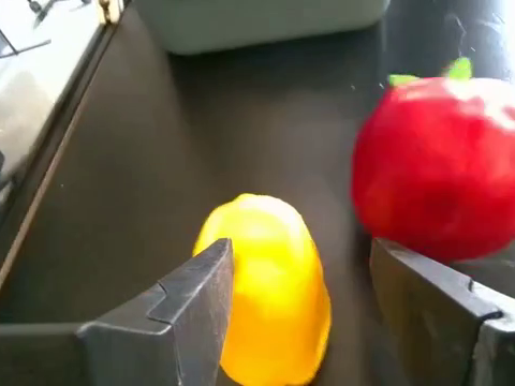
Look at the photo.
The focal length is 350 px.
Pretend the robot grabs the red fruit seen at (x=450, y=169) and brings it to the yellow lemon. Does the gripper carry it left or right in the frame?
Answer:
left
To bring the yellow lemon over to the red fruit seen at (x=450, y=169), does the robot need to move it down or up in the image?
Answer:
up
